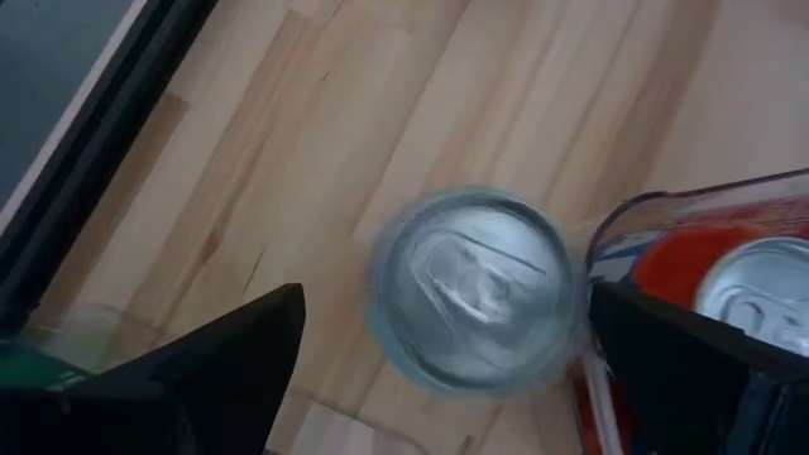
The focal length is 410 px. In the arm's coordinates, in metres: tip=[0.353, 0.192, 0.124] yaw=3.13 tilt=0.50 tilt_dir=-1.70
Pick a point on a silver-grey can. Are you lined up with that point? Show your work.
Silver-grey can: at (754, 290)
Spot straight below the gripper: (445, 302)
Offset right in the image: about 0.087 m
Offset up in the image: about 0.003 m
Image right, in the arm's axes = (cos(yaw), sin(yaw)) = (cos(3.13), sin(3.13)) = (-1.000, 0.012)
Image up, in the arm's axes = (-sin(yaw), cos(yaw)) = (-0.012, -1.000)
Move = offset right * image right + offset up * image up = 0.087 * (-1.000, 0.012) + 0.003 * (-0.012, -1.000) = (-0.087, -0.002) m
New position = tip + move = (0.353, 0.192) + (-0.087, -0.002) = (0.266, 0.190) m
Length of the move = sqrt((-0.087)^2 + (-0.002)^2) = 0.087 m
Lined up (within 0.02 m)? 0.087 >= 0.02, so no
